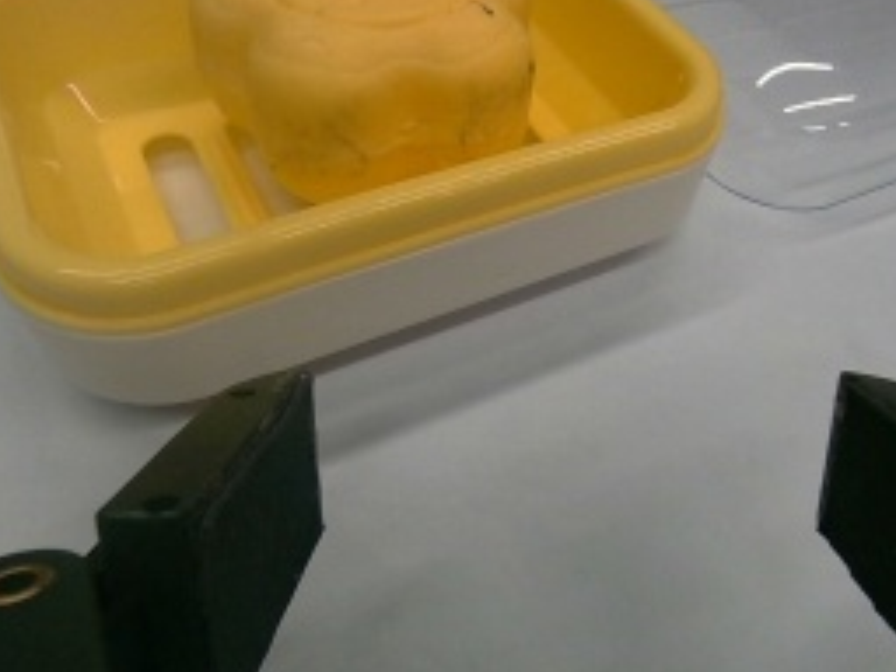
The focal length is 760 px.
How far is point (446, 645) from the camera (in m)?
0.114
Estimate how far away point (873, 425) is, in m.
0.086
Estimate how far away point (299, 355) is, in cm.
12.7
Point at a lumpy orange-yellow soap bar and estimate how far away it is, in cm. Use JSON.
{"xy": [362, 64], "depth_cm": 12.3}
